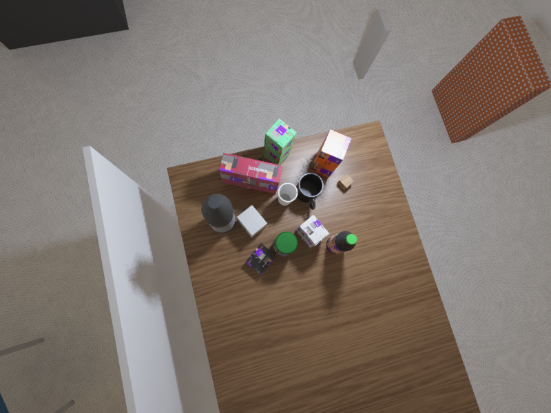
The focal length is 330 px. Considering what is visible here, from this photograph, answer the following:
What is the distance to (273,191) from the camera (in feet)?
3.880

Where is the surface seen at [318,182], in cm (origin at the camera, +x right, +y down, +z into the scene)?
(15.3, -8.4, 117.4)

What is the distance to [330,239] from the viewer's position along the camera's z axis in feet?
3.712

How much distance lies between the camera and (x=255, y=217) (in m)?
1.116

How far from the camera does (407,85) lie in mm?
2349

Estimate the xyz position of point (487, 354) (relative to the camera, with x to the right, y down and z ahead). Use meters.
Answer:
(1.290, 0.904, 2.016)

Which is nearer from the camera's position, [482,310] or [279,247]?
[279,247]

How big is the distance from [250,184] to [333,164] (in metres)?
0.294

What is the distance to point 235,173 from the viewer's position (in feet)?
3.483

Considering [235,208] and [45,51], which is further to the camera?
[45,51]

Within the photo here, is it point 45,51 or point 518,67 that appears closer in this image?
point 518,67

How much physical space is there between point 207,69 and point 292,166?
4.556ft

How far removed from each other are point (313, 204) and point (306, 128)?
121.2 cm

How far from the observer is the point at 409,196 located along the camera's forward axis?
7.161 ft

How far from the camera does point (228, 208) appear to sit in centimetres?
93.2

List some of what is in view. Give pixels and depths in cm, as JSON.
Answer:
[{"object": "cube", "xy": [345, 182], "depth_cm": 119.9}, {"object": "box", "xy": [312, 231], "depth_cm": 107.8}, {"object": "cup", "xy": [286, 193], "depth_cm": 120.3}]

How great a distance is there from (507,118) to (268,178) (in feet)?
7.179

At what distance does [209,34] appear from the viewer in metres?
2.312
